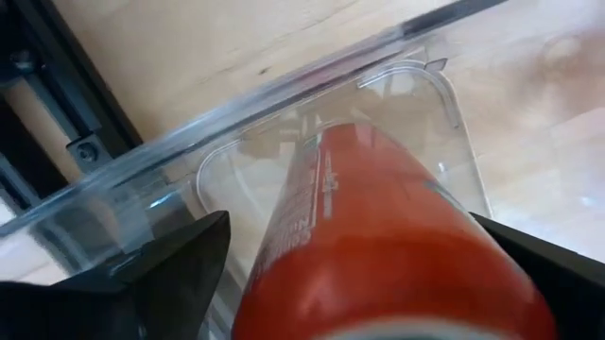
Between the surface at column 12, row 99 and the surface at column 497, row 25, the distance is 23.2 cm.
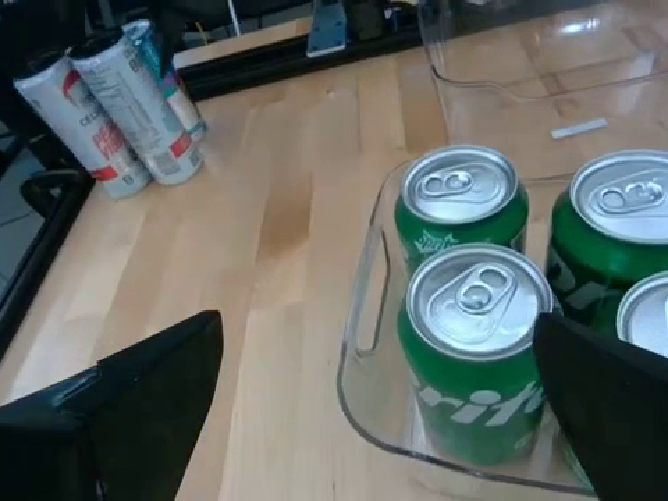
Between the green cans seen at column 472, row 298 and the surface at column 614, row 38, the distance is 44.7 cm.
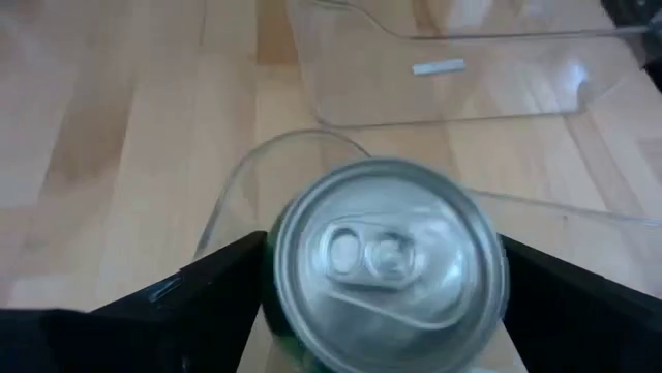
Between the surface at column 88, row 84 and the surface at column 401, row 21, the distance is 25.8 cm.
